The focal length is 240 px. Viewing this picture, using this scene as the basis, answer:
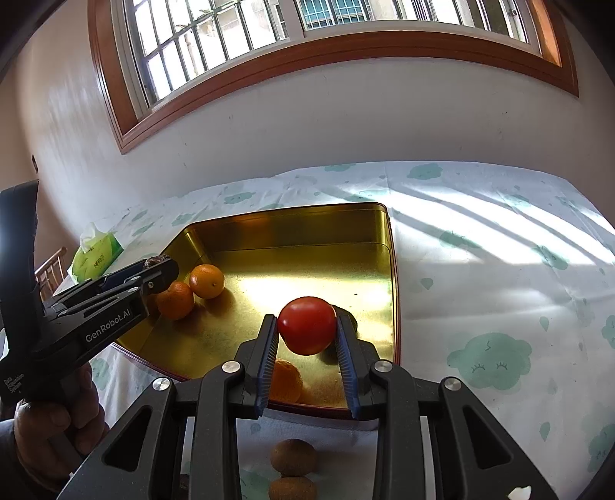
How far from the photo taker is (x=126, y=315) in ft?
0.330

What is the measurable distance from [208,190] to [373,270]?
448mm

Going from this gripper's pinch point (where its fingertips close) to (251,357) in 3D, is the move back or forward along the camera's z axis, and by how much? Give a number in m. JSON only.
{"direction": "back", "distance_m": 0.045}

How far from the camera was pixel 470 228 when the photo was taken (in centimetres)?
21.9

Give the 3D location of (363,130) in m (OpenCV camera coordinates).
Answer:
(0.131, -0.300, 0.470)

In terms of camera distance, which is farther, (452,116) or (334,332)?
(452,116)

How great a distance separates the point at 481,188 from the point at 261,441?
404mm

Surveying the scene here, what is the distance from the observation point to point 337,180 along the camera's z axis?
0.373 metres

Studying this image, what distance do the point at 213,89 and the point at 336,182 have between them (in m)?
0.446

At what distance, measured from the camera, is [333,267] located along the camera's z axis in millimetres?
225

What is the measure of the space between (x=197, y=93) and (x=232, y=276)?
57.1 cm

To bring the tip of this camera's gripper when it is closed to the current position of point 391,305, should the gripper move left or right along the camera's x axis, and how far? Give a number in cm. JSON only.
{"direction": "right", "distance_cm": 6.6}

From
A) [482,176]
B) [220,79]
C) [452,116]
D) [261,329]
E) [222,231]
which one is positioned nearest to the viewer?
[261,329]

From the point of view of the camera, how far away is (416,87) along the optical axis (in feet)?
1.190

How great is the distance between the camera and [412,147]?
45.9cm

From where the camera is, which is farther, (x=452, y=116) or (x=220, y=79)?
(x=220, y=79)

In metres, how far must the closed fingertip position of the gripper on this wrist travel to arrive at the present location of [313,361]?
0.043

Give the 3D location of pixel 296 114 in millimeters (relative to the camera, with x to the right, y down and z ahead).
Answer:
(-23, -351, 483)

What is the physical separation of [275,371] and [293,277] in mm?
115

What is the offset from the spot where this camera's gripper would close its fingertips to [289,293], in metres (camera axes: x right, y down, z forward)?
(-0.016, -0.008, 0.084)

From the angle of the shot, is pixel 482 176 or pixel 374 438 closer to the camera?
pixel 374 438

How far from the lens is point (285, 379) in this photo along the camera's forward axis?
0.119 meters

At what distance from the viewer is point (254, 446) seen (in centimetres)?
11.5

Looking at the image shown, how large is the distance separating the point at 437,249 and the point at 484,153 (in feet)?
1.396

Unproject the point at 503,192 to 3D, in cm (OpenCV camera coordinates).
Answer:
(30.1, -10.6, 25.6)

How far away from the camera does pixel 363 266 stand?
0.217 m

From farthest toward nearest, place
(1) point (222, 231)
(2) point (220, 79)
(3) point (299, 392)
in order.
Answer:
(2) point (220, 79) > (1) point (222, 231) > (3) point (299, 392)
